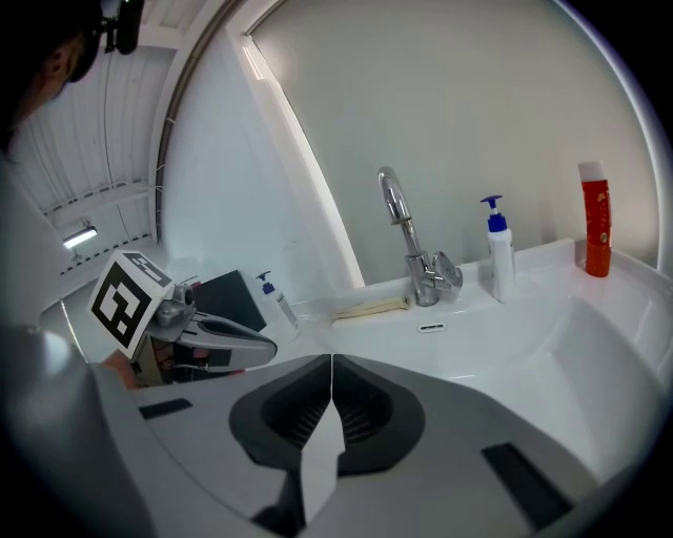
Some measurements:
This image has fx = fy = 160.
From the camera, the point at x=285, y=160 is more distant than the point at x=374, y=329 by 3.6 inches.
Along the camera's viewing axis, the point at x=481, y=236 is 13.7 inches out.
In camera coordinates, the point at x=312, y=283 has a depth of 20.2 inches.
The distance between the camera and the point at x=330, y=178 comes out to 20.2 inches.
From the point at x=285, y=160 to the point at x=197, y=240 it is 39.2 inches.
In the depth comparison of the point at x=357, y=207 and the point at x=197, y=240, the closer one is the point at x=357, y=207.
